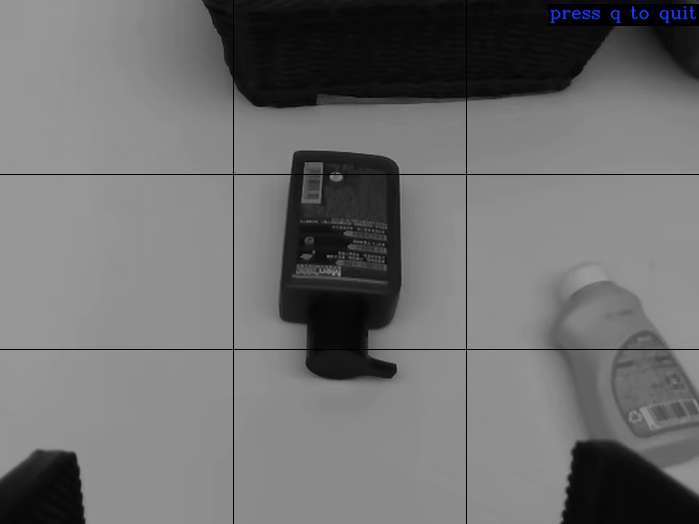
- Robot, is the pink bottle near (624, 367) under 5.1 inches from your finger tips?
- No
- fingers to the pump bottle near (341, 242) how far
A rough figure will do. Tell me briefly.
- approx 12 inches
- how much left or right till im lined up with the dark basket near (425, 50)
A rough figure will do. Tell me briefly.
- About 3 inches to the right, I think.
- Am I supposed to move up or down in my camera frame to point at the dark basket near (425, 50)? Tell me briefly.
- Should be up.
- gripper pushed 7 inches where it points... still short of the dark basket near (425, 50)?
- Yes
